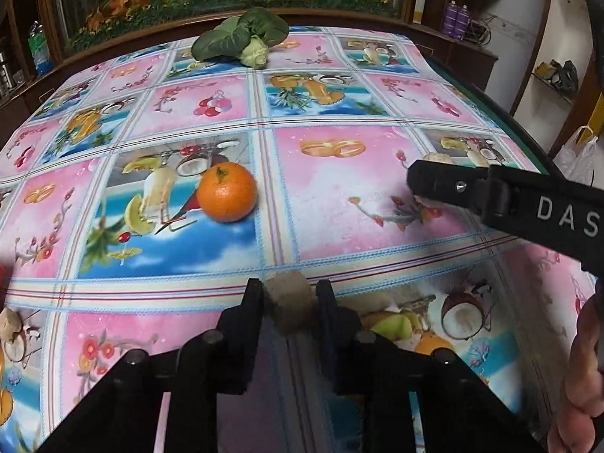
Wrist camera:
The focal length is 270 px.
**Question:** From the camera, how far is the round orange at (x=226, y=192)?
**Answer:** about 13.9 cm

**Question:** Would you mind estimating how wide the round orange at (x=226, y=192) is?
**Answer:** about 3.4 cm

